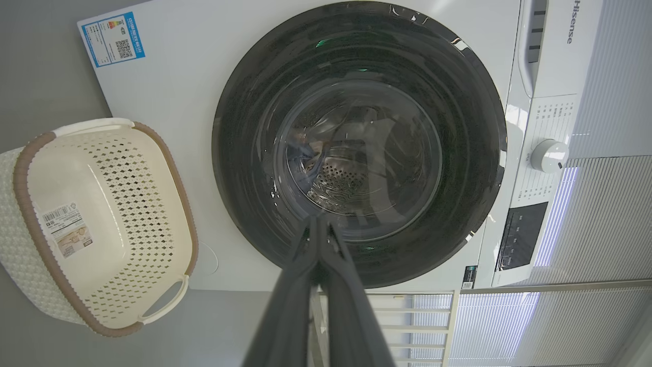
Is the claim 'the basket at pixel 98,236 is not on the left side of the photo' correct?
no
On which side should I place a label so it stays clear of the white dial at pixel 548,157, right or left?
left
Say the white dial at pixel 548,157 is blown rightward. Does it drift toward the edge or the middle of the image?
the edge
